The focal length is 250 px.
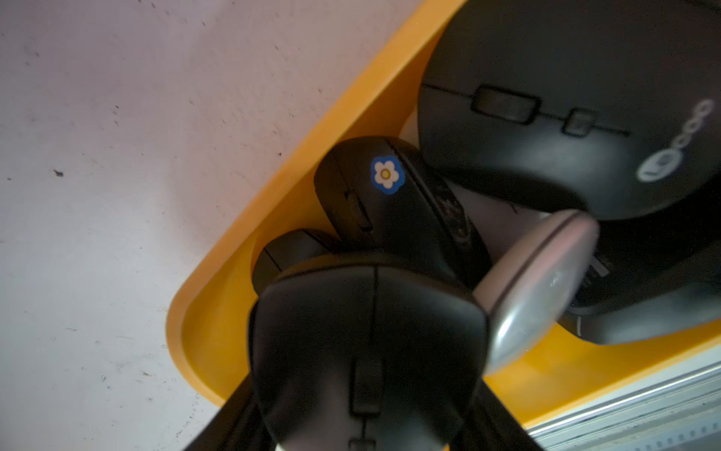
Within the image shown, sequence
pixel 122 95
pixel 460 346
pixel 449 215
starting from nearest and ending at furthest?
pixel 460 346, pixel 449 215, pixel 122 95

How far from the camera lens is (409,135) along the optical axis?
3.65 inches

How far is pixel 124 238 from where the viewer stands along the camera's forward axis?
0.480ft

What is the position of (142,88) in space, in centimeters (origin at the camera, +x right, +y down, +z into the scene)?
(-9.8, -5.6, 11.2)

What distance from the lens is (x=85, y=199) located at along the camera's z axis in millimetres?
135

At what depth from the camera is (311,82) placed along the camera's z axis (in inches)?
4.43

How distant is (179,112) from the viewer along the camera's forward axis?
11.7cm

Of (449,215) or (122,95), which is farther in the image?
(122,95)

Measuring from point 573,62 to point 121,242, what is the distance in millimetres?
219

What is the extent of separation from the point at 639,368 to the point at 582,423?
232mm

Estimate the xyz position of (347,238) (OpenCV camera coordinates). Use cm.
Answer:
(-0.6, 0.7, 11.3)

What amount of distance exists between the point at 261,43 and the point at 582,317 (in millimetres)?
175

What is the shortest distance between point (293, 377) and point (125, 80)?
0.447 ft

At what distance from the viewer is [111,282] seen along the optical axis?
16.0cm

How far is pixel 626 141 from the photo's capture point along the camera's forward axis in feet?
0.227

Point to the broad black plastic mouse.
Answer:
[367, 331]

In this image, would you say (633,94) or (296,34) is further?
(296,34)

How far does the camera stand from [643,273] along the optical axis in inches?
3.84
